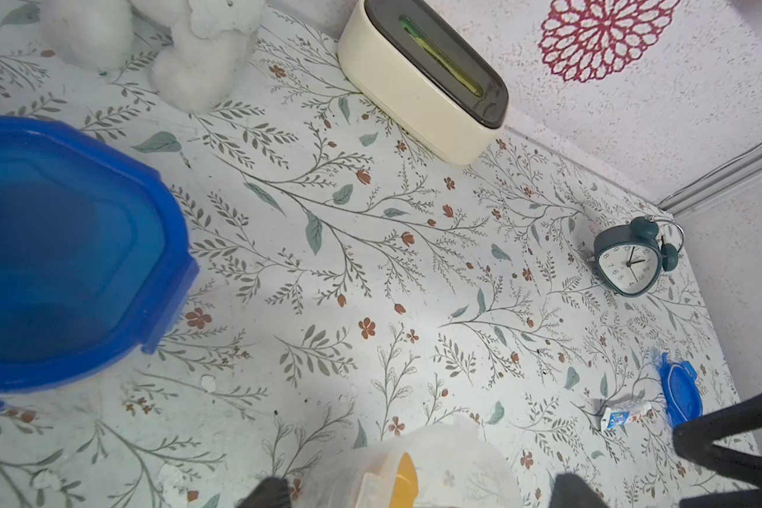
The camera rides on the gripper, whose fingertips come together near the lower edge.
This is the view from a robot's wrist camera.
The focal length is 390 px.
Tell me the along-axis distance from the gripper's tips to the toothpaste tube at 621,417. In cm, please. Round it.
27 centimetres

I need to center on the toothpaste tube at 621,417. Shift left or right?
Right

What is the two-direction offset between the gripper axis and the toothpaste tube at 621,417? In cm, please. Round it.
Right by 22 centimetres; down by 25 centimetres

